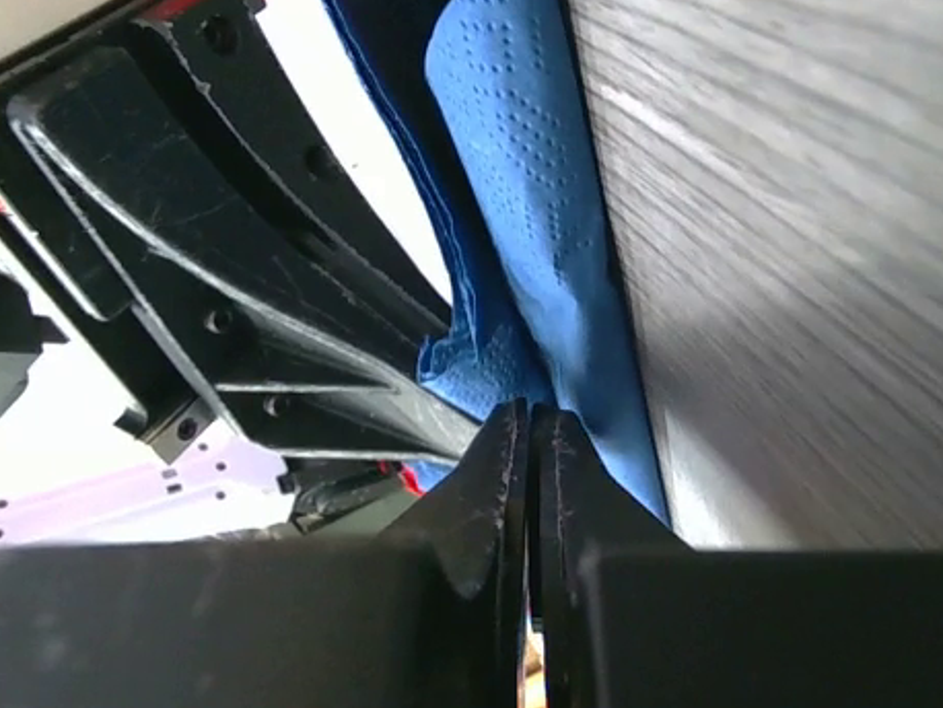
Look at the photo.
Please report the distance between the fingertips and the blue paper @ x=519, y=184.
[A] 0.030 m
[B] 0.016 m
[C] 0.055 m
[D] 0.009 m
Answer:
C
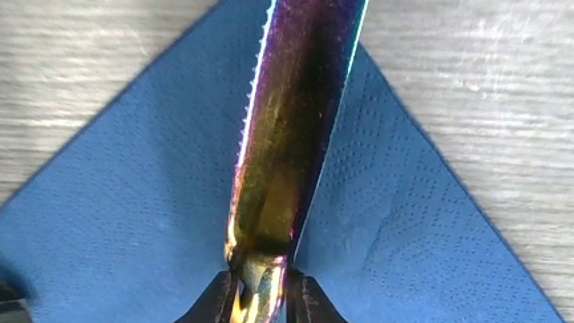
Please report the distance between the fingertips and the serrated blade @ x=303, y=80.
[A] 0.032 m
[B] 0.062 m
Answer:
B
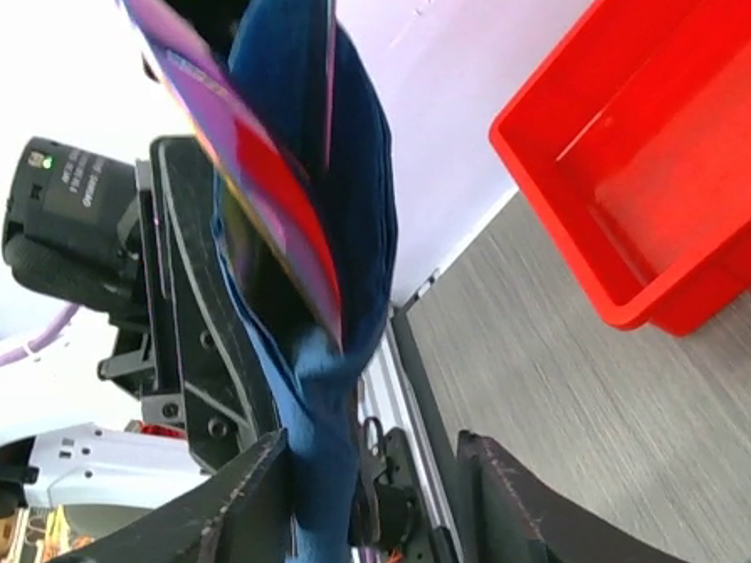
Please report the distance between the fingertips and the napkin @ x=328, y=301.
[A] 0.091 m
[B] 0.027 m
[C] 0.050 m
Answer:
C
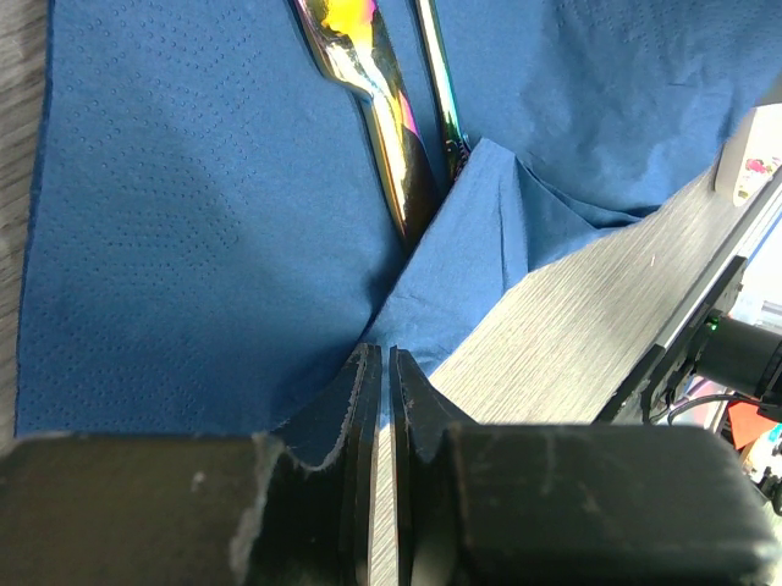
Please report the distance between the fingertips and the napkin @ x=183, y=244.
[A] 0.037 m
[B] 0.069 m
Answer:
B
